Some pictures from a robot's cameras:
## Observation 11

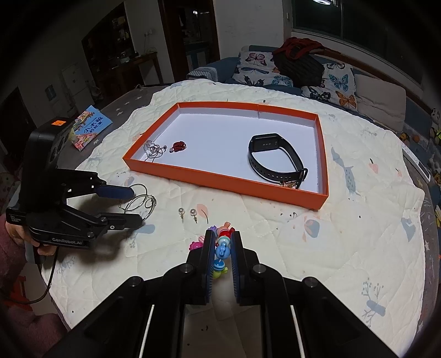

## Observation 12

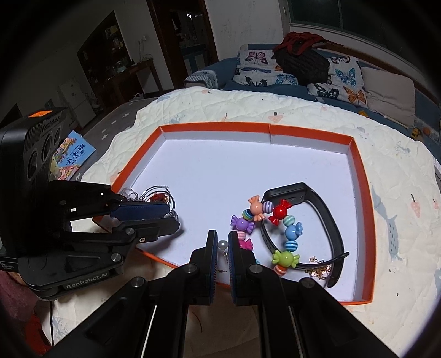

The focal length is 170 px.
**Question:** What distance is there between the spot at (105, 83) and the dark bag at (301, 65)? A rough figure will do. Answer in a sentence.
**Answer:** Between the spot at (105, 83) and the dark bag at (301, 65), the distance is 2.43 m.

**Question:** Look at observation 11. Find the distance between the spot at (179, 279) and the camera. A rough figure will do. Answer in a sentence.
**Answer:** The camera depth at the spot at (179, 279) is 0.07 m.

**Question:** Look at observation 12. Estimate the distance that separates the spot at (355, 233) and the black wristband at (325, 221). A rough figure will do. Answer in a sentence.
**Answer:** The spot at (355, 233) and the black wristband at (325, 221) sit about 0.04 m from each other.

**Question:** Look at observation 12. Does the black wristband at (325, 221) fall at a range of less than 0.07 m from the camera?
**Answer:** No

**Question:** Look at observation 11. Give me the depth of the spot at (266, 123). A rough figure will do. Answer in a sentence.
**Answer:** The spot at (266, 123) appears at a camera distance of 0.29 m.

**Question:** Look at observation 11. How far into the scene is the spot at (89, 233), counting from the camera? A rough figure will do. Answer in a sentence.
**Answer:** In camera coordinates, the spot at (89, 233) has a depth of 0.12 m.

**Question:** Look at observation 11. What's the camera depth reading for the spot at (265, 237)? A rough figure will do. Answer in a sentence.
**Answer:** The z-distance from the camera to the spot at (265, 237) is 0.17 m.

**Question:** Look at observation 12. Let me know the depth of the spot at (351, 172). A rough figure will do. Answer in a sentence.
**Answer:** Looking through the camera, the spot at (351, 172) is about 0.16 m away.

